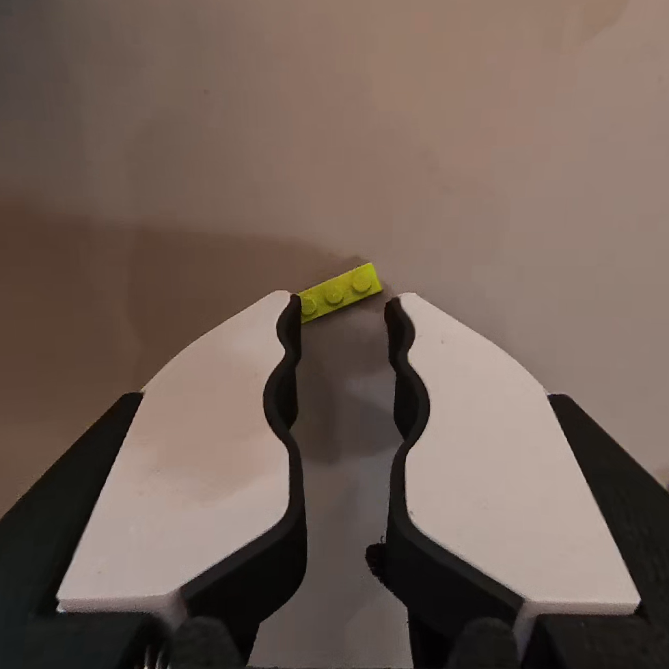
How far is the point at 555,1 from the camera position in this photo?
0.13 m

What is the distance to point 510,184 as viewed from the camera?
0.14m

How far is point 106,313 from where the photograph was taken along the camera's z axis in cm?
16.8

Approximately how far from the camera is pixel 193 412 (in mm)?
92

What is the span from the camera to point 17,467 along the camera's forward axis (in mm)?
185

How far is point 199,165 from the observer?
15.4 cm

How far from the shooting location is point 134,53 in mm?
152

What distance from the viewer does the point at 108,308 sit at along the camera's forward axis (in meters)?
0.17
